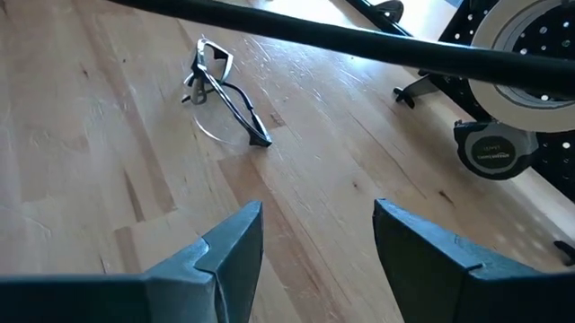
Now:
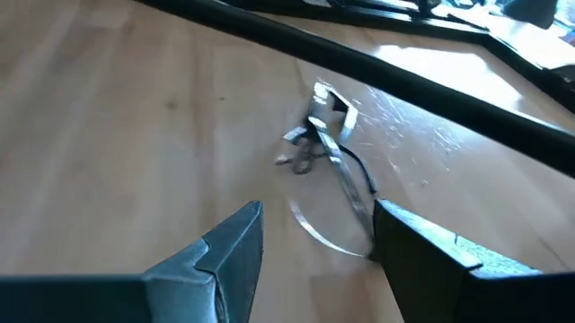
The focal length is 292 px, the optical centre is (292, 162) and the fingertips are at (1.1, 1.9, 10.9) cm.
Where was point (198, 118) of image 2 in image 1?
[110, 79]
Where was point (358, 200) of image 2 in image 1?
[239, 113]
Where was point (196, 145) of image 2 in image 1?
[117, 99]
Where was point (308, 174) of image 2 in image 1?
[204, 104]
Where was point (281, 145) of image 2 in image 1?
[182, 89]
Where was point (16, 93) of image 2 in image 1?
out of view
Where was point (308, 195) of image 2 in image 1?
[207, 116]
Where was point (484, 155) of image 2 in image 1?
[326, 75]
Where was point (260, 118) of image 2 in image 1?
[161, 72]
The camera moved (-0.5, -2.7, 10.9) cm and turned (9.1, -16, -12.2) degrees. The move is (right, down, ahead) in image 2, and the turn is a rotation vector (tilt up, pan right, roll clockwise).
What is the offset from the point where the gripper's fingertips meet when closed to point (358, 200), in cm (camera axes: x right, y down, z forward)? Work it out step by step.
In image 1: (239, 113)
Lens distortion: small
With the camera's turn undone = (239, 113) rotated by (-9.1, 16, 12.2) degrees = (327, 159)
Shift in y = 159 - 200 = -41 px
Pixels from centre = 159 - 162 = -3 px
Depth = (focal length * move down - pixels from centre * move ahead) / shift = (292 * (-2.7) - (-3) * 10.9) / (-41) = (-788.4 - (-32.7)) / (-41) = -755.7 / (-41) = 18.4 cm
Right of the camera = (x - centre x) * depth / focal length = (358 - 292) * 18.4 / 292 = 4.2 cm
Down from the camera = (y - centre y) * depth / focal length = (200 - 162) * 18.4 / 292 = 2.4 cm
From the fingertips = (right, down, depth) - fingertips = (4.2, 2.4, 18.4) - (1.1, 1.9, 10.9) = (3.1, 0.5, 7.5) cm
Would closing now pinch that exact spot? no
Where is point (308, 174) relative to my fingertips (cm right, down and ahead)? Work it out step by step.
In image 1: (204, 104)
Lens distortion: small
With the camera's turn undone = (204, 104) rotated by (-9.1, 16, 12.2) degrees = (297, 145)
Shift in y = 145 - 174 = -29 px
Pixels from centre = 145 - 162 = -17 px
Depth = (focal length * move down - pixels from centre * move ahead) / shift = (292 * (-2.7) - (-17) * 10.9) / (-29) = (-788.4 - (-185.3)) / (-29) = -603.1 / (-29) = 20.8 cm
Right of the camera = (x - centre x) * depth / focal length = (308 - 292) * 20.8 / 292 = 1.1 cm
Down from the camera = (y - centre y) * depth / focal length = (174 - 162) * 20.8 / 292 = 0.9 cm
From the fingertips = (right, down, depth) - fingertips = (1.1, 0.9, 20.8) - (1.1, 1.9, 10.9) = (0.0, -1.0, 9.9) cm
Would closing now pinch that exact spot? no
